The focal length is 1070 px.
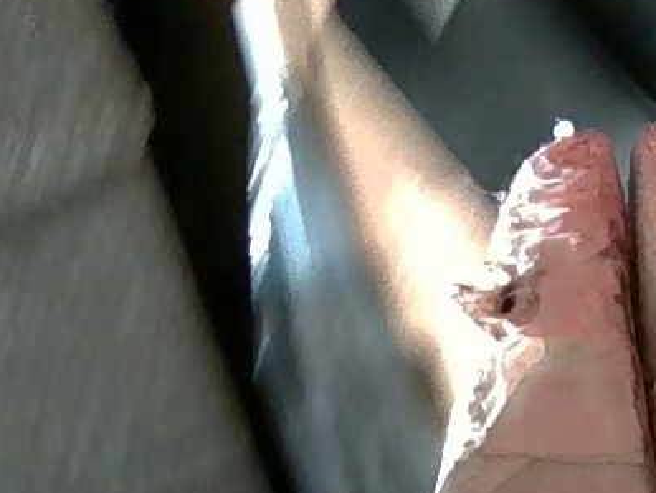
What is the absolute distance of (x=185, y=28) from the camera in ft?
2.623

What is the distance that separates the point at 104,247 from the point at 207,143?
0.372 ft

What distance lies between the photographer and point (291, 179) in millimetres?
733

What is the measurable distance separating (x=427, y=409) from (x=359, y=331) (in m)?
0.072

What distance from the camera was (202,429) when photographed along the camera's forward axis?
79.3cm

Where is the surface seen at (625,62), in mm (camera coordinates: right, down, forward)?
(70, -43, 242)

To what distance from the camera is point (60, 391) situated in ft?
2.433

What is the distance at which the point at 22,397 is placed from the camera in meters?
0.731

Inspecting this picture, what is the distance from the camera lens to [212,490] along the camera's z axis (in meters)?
0.804

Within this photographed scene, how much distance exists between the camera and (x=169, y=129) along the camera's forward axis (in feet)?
2.579

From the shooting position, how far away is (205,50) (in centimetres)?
79.9

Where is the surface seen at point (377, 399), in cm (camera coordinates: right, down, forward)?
(3.8, 10.8, 75.7)

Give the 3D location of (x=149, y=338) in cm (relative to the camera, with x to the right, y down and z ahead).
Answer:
(-11.7, 6.3, 76.4)

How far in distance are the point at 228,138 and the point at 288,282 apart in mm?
118

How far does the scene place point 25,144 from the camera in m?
0.681
